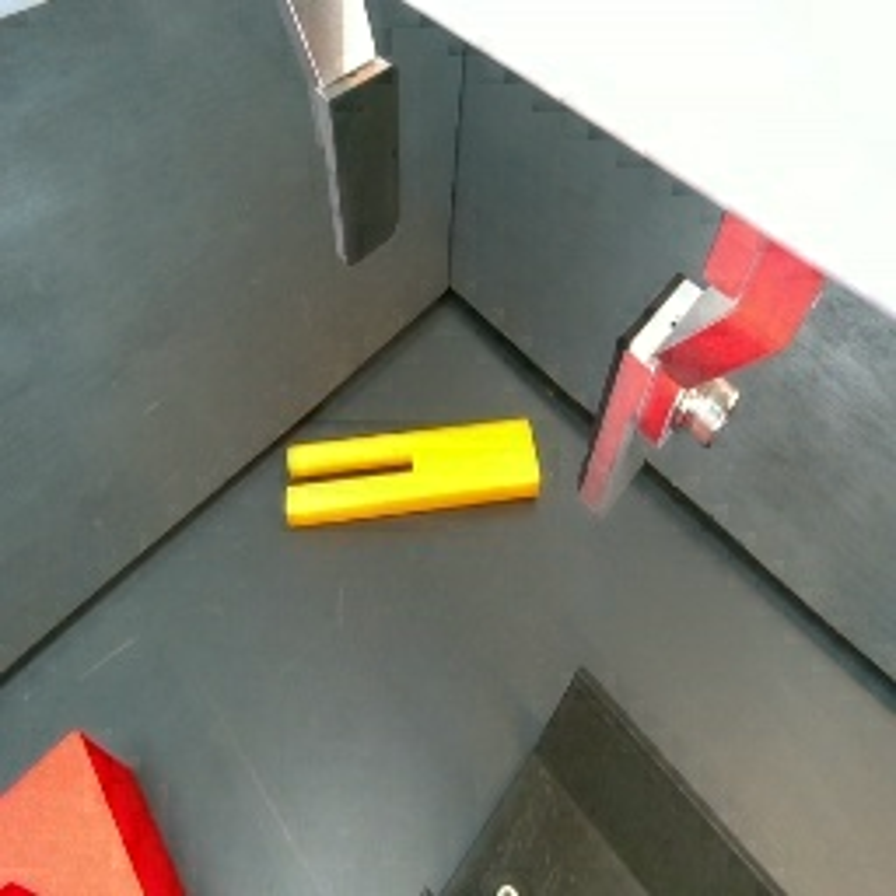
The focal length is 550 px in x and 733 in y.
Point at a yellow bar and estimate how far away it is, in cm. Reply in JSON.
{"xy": [481, 463], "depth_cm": 33.0}
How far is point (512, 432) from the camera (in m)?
0.340
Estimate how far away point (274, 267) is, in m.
0.340
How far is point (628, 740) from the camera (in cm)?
23.8
